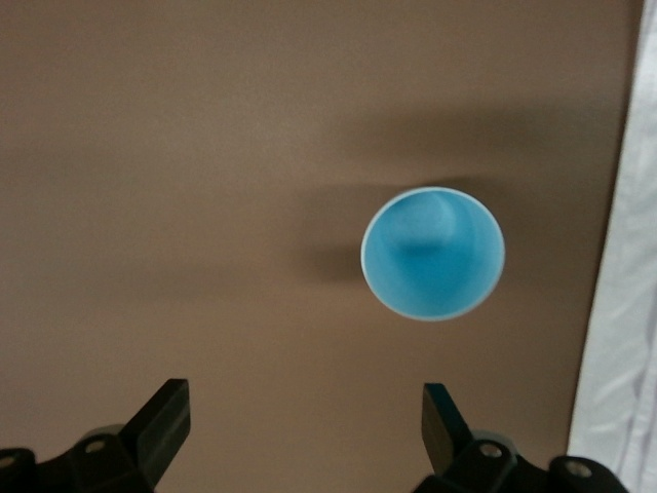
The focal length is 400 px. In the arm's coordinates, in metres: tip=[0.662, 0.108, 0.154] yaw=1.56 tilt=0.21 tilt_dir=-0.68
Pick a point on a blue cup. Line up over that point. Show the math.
Blue cup: pixel (432, 251)
Where the gripper would land: (344, 278)
Offset right in the picture ≈ 0.068 m
Offset up in the picture ≈ 0.025 m
Picture right, in the arm's axes = (cos(yaw), sin(yaw)) = (cos(1.56), sin(1.56)) = (0.011, 1.000)
Picture up, in the arm's axes = (-sin(yaw), cos(yaw)) = (-1.000, 0.011)
Move = offset right × picture right + offset up × picture up = 0.068 × (0.011, 1.000) + 0.025 × (-1.000, 0.011) = (-0.024, 0.068) m
Goal = tip + move = (0.662, 0.108) + (-0.024, 0.068) = (0.638, 0.176) m
Length of the move = √((-0.024)² + 0.068²) = 0.072 m
Lined up before moving (within 0.02 m)? 0.072 ≥ 0.02, so no
